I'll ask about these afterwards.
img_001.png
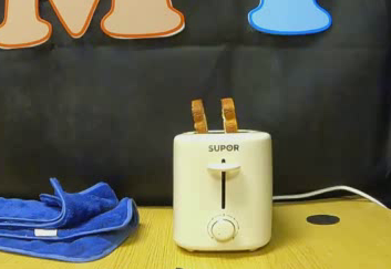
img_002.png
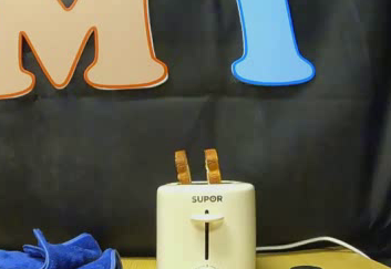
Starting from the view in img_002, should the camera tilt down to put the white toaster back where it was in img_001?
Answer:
yes
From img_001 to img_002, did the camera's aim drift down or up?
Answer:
up
